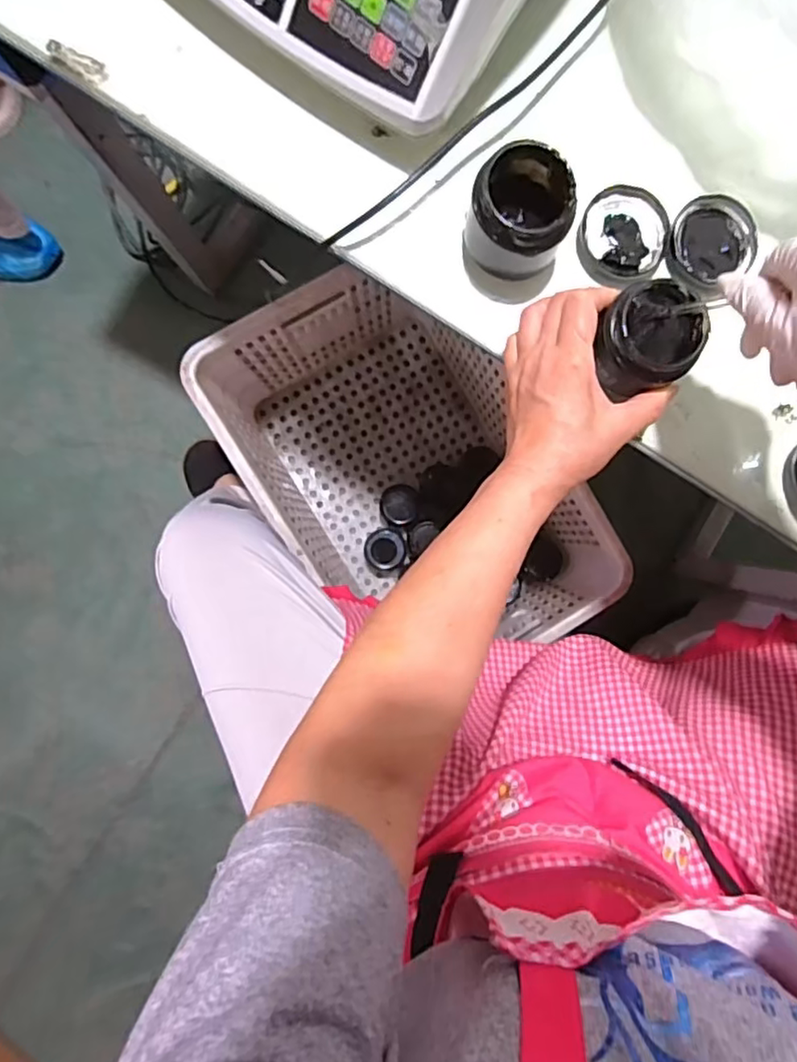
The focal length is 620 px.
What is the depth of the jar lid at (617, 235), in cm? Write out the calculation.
Endpoints: (621, 184), (621, 287)
Real size ≈ 7.5 cm
Apparent size = 287 − 184 = 103 px
Distance = focal length × real size / apparent size = 620 × 7.5 / 103 = 45.1 cm
